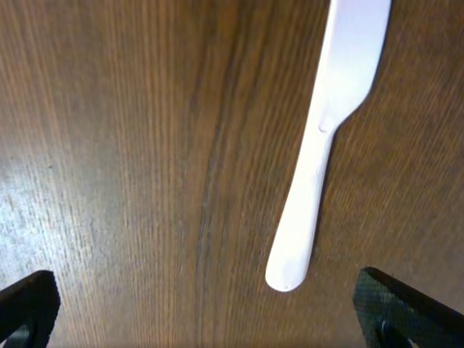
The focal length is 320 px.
In the wrist view, how should the gripper be shifted to sit in line with the white utensil located at x=357, y=15? (in millimetres) 53 millimeters right; 74 millimeters up
How far ahead of your fingertips is the white utensil located at x=357, y=15, counting only the way the gripper faces? (in millimetres) 52 millimeters
